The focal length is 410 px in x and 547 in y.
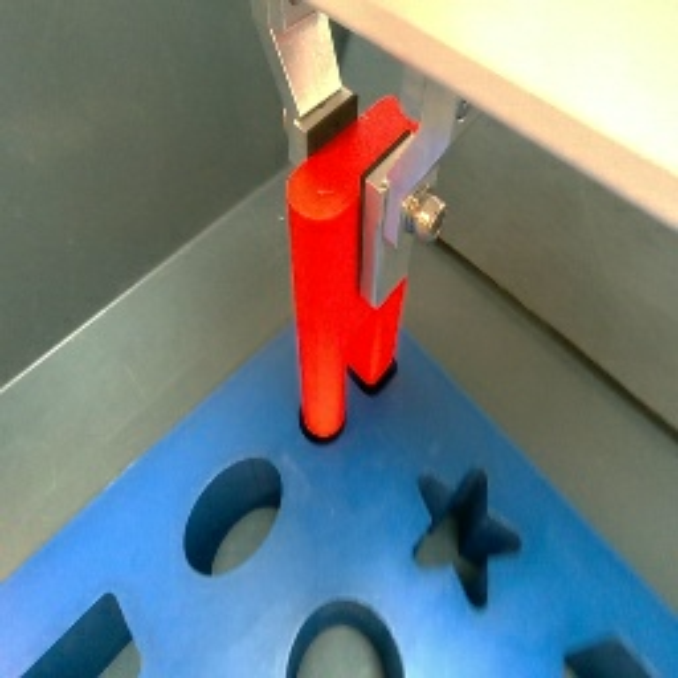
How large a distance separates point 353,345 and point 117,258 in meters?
0.193

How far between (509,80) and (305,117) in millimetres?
72

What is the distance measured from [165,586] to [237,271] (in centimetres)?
18.3

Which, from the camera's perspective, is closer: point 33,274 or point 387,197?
point 387,197

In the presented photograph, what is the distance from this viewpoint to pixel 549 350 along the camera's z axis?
0.908 ft

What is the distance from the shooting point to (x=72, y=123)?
24.4 cm

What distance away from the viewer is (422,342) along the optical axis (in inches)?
11.00

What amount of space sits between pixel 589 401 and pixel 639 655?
130 millimetres

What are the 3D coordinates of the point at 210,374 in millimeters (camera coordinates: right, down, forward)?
(-78, 17, 266)

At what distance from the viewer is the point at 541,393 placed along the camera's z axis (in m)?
0.262

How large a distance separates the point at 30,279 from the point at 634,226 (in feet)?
1.220

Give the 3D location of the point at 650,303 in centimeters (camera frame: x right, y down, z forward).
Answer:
(19.1, -1.6, 24.6)

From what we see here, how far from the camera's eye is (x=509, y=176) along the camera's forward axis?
28.6cm

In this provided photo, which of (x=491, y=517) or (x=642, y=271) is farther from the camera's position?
(x=642, y=271)

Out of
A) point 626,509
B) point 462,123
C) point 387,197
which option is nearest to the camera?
point 462,123

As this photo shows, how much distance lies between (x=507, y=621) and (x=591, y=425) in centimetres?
13.8

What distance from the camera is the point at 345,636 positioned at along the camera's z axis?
19.6cm

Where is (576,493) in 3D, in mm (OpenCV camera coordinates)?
(139, 66, 232)

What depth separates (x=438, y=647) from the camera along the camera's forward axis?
15.4cm

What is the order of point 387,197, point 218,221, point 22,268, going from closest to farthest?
point 387,197
point 22,268
point 218,221

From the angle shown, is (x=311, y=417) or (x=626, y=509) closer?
(x=311, y=417)

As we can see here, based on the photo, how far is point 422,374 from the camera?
0.688 feet

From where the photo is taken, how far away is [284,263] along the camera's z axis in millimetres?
312
